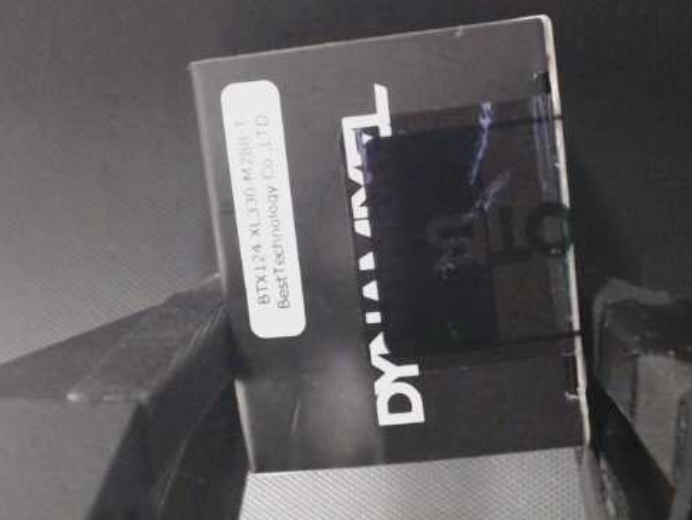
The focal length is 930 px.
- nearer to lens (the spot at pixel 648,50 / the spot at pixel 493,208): The spot at pixel 493,208
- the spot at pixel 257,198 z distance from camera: 0.13 m
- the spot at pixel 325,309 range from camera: 0.13 m
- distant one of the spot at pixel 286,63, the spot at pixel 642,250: The spot at pixel 642,250
